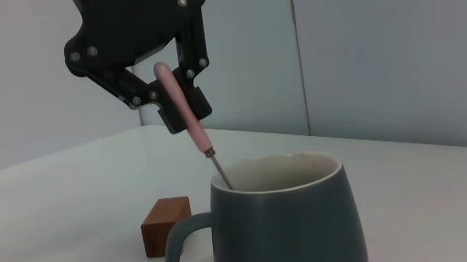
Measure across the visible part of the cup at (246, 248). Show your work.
Physical size ≈ 12.2 cm
Endpoints: (165, 257), (364, 237)
Size in the image = √((364 - 165)² + (257 - 237)²) = 200 px
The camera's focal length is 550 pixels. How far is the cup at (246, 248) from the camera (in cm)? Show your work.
Distance = focal length · physical size / size in the image = 550 · 12.2 / 200 = 33.5 cm
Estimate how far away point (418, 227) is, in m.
0.446
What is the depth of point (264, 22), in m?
0.798
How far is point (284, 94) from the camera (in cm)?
80.9
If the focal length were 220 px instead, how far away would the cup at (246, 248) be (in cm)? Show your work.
Distance = focal length · physical size / size in the image = 220 · 12.2 / 200 = 13.4 cm
